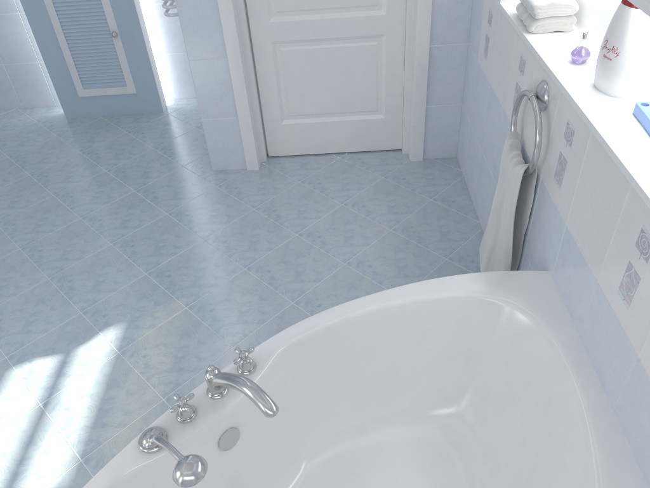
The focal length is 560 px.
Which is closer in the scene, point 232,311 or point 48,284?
point 232,311

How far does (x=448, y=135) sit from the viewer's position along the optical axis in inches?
125

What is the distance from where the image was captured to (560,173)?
1.74 m

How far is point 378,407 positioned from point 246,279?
94 cm

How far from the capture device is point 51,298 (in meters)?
2.57

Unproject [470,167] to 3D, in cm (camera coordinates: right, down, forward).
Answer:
(76, -40, 295)

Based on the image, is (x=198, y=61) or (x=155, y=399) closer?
(x=155, y=399)

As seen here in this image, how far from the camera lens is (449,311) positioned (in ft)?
6.03

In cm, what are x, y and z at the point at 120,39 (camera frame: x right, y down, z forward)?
(-131, -131, 363)

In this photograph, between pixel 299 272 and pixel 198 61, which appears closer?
pixel 299 272

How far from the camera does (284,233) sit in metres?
2.83

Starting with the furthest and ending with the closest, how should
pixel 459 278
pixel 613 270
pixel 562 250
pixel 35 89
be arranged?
pixel 35 89 → pixel 459 278 → pixel 562 250 → pixel 613 270

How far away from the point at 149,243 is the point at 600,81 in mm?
2125

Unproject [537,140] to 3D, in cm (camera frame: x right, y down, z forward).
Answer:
(68, -33, 180)

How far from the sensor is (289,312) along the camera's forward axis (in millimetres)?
2413

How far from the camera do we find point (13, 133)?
3854mm

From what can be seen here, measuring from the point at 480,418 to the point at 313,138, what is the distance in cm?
197

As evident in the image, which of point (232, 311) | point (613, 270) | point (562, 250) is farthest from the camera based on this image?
point (232, 311)

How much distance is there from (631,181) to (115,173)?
9.39 feet

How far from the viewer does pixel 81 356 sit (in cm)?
230

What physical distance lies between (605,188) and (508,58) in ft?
3.12

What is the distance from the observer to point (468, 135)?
2945 millimetres

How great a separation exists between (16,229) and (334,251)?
67.6 inches
